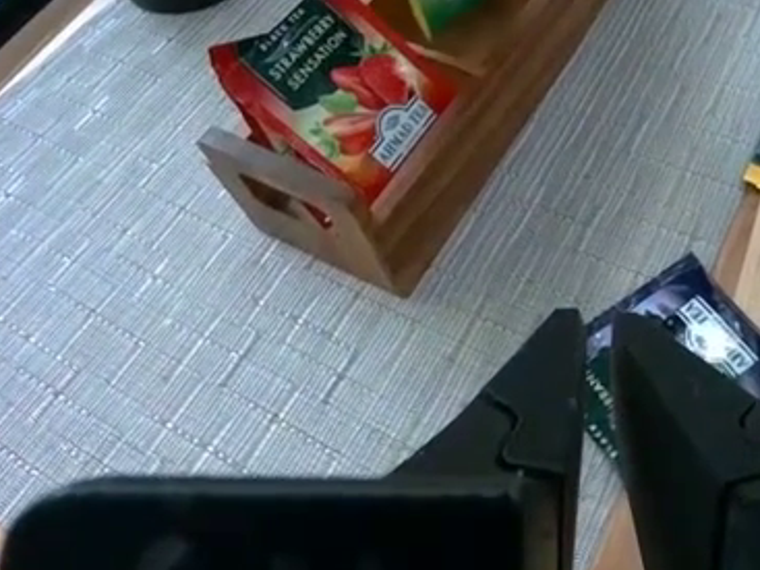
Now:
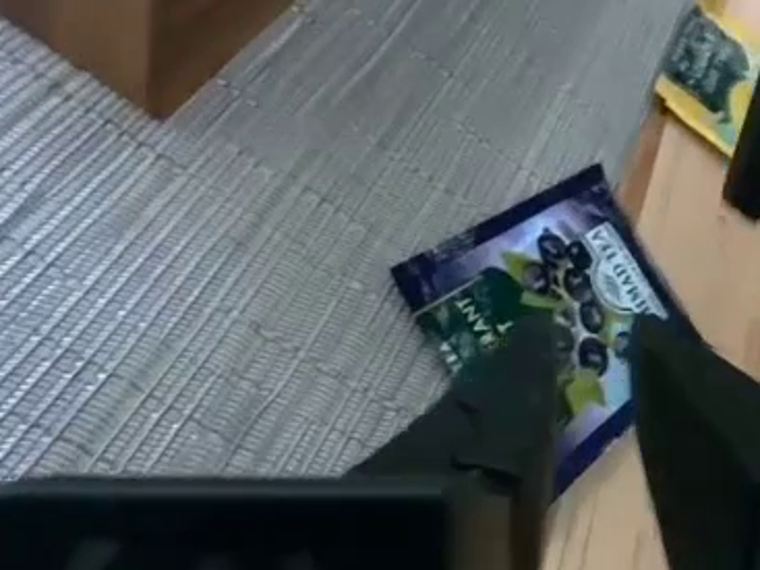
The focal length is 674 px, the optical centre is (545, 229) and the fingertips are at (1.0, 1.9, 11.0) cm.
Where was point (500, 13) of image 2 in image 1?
[607, 164]
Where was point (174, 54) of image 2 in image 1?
[397, 266]
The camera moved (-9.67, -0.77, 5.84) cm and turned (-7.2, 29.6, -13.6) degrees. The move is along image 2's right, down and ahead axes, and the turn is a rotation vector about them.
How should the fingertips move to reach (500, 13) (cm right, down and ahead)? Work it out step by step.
Match in image 1: (607, 164)
Lens distortion: small
Without the rotation = (607, 164) rotated by (7.2, -29.6, 13.6) degrees = (268, 40)
Shift in x = 268 - 500 = -232 px
Pixels from centre = 268 - 545 = -277 px
Depth = (focal length * move right - pixels from centre * move ahead) / shift = (674 * (-9.67) - (-277) * 5.84) / (-232) = (-6517.58 - (-1617.68)) / (-232) = -4899.9 / (-232) = 21.1 cm
Right of the camera = (x - centre x) * depth / focal length = (500 - 545) * 21.1 / 674 = -1.4 cm
Down from the camera = (y - centre y) * depth / focal length = (13 - 229) * 21.1 / 674 = -6.8 cm
Offset = (right, down, depth) - fingertips = (-1.4, -6.8, 21.1) - (1.0, 1.9, 11.0) = (-2.4, -8.7, 10.1) cm
Between the fingers? no
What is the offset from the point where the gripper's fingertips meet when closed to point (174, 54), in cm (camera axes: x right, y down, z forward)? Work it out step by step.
Match in image 1: (397, 266)
Lens distortion: small
Without the rotation = (397, 266) rotated by (7.2, -29.6, 13.6) degrees = (-55, 79)
Shift in x = -55 - 174 = -229 px
Pixels from centre = -55 - 545 = -600 px
Depth = (focal length * move right - pixels from centre * move ahead) / shift = (674 * (-9.67) - (-600) * 5.84) / (-229) = (-6517.58 - (-3504)) / (-229) = -3013.58 / (-229) = 13.2 cm
Right of the camera = (x - centre x) * depth / focal length = (174 - 545) * 13.2 / 674 = -7.3 cm
Down from the camera = (y - centre y) * depth / focal length = (54 - 229) * 13.2 / 674 = -3.4 cm
Offset = (right, down, depth) - fingertips = (-7.3, -3.4, 13.2) - (1.0, 1.9, 11.0) = (-8.3, -5.3, 2.2) cm
Between the fingers? no
